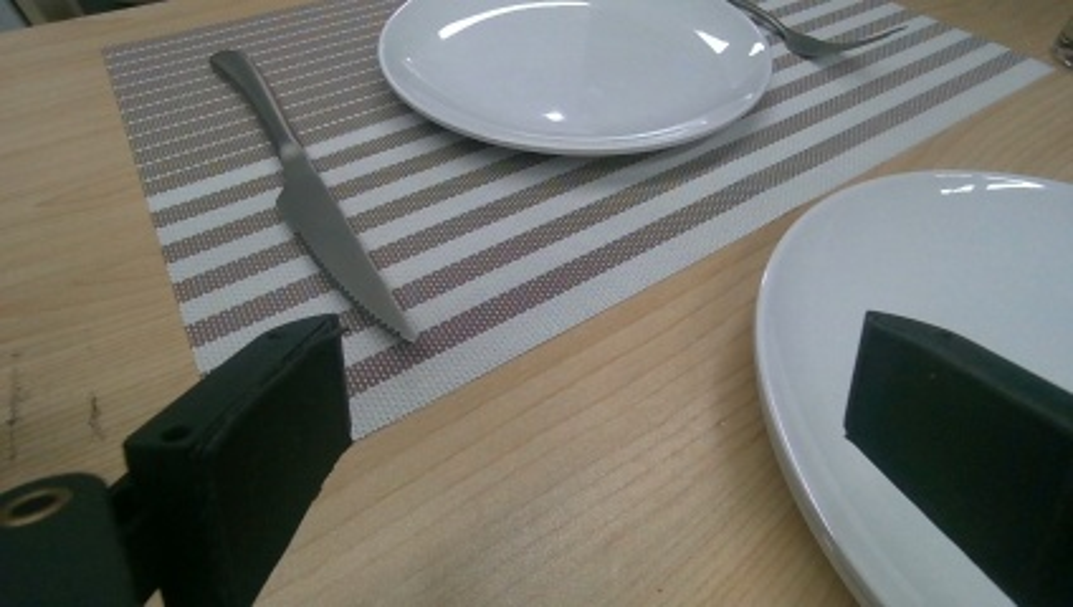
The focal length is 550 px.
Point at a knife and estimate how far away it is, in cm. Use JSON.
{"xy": [315, 218], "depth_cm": 21.3}
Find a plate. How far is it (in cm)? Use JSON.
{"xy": [552, 77], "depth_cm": 28.5}
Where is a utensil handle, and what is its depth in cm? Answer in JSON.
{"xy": [234, 64], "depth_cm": 28.5}
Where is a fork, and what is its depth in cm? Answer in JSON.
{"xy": [806, 46], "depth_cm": 31.8}
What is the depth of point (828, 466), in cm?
13.6
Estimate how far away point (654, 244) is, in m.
0.21
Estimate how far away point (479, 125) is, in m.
0.24
